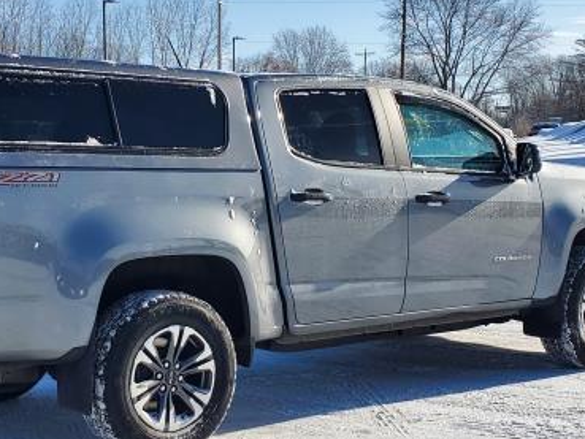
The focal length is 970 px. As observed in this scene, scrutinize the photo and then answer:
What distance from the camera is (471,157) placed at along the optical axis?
20.1 ft

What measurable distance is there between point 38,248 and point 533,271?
3433 mm

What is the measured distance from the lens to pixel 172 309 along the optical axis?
4503mm

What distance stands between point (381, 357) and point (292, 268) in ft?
7.11

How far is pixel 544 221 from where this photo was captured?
6.36 metres

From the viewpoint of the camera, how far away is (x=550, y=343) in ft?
21.7

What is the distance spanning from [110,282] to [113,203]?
1.36ft

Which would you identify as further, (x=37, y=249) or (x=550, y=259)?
(x=550, y=259)

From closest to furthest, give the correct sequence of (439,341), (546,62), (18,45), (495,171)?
(495,171)
(439,341)
(18,45)
(546,62)

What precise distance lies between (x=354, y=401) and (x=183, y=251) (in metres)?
1.75

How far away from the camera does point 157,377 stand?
4.51 m

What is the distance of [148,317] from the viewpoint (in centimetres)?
442

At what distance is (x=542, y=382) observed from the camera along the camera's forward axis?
247 inches

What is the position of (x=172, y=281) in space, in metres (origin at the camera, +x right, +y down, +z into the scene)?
(-0.61, 0.31, 4.83)

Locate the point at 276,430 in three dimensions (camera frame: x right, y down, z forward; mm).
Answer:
(-84, 1125, 5134)

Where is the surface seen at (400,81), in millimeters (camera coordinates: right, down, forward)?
(642, -825, 5882)

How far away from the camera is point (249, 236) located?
4833 millimetres

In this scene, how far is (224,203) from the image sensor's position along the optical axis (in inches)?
187

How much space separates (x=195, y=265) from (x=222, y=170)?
49cm

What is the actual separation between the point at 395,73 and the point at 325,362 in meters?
66.5

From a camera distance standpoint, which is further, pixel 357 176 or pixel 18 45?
pixel 18 45

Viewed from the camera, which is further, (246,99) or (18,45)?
(18,45)

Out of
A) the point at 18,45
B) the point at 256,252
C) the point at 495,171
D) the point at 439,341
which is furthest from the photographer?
the point at 18,45
